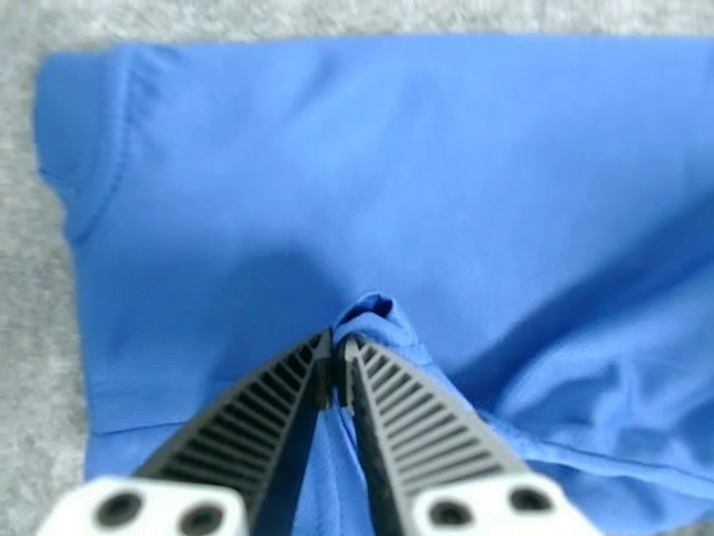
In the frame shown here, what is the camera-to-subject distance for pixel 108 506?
7.1cm

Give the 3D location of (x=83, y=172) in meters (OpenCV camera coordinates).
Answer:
(-0.085, -0.029, 0.163)

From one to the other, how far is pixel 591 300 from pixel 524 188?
0.132 feet

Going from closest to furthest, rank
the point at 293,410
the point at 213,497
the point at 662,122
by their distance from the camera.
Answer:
the point at 213,497, the point at 293,410, the point at 662,122

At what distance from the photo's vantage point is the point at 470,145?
0.523 ft

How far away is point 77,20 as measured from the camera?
0.17 metres

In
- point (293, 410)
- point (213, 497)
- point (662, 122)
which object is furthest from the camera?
point (662, 122)

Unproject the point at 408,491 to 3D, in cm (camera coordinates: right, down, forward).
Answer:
(0.9, 3.4, 7.7)

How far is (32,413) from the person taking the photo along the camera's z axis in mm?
171

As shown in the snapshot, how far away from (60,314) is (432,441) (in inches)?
5.46

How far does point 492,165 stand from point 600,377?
7.2 centimetres

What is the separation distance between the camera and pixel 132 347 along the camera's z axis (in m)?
0.16

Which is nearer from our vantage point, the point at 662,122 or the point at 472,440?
the point at 472,440

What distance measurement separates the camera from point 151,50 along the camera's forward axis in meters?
0.16

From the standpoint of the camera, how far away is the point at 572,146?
0.16 metres

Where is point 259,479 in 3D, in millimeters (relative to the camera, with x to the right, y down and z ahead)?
(-14, 35, 82)

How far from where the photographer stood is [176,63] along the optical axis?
0.525 ft

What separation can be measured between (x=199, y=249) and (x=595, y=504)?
0.467 feet

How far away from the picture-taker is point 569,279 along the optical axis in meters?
0.16

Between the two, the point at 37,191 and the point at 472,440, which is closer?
the point at 472,440

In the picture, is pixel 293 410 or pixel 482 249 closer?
pixel 293 410

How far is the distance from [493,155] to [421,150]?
23 millimetres

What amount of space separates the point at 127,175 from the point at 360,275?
8.0cm
